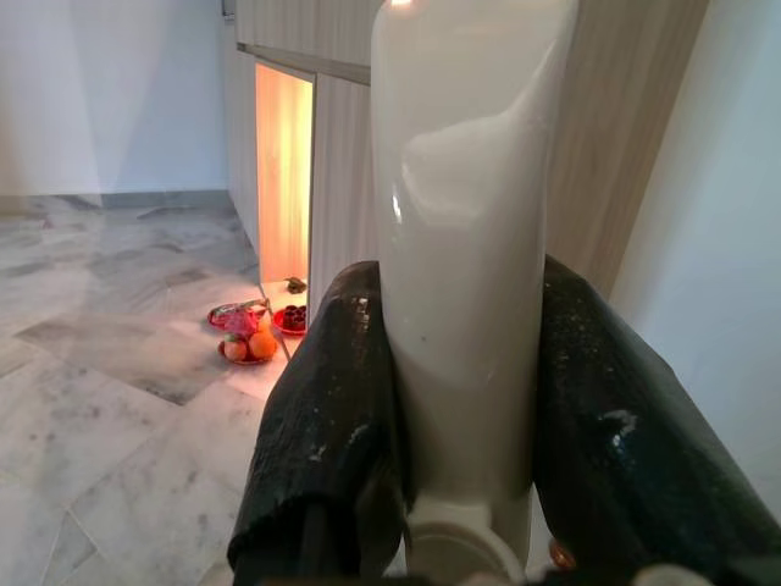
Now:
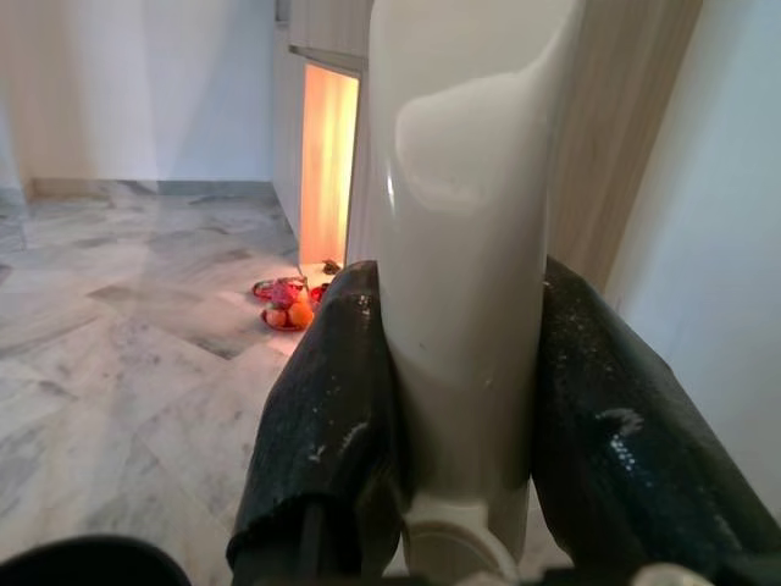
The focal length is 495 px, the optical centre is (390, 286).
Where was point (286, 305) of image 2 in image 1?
[245, 336]
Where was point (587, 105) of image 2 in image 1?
[587, 113]
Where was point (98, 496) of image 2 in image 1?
out of view
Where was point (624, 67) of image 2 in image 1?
[628, 66]
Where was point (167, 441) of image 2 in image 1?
[107, 519]
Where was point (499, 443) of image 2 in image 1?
on the gripper
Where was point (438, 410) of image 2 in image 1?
on the gripper
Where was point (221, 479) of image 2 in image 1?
[172, 564]
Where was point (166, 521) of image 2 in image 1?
out of view
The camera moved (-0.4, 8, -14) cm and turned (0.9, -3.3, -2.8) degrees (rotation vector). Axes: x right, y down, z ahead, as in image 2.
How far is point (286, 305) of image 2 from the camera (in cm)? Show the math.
Match in image 1: (245, 336)
Lens distortion: small
With the camera's turn undone = (245, 336) rotated by (-0.9, 3.3, 2.8) degrees = (273, 337)
Disparity in y = 337 − 305 = 32 px
Pixels from centre = 337 − 286 = 51 px
Depth = (focal length × move down − pixels from centre × move ahead) / disparity = (495 × 8 − 51 × (-14)) / 32 = (3960 − (-714)) / 32 = 4674 / 32 = 146.1 cm
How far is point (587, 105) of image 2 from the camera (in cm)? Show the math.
Match in image 1: (587, 113)
Lens distortion: small
With the camera's turn undone = (587, 113) rotated by (-0.9, 3.3, 2.8) degrees = (628, 128)
Disparity in x = 628 − 587 = 41 px
Pixels from centre = 628 − 390 = 238 px
Depth = (focal length × move right − pixels from centre × move ahead) / disparity = (495 × (-0.4) − 238 × (-14)) / 41 = (-198 − (-3332)) / 41 = 3134 / 41 = 76.4 cm
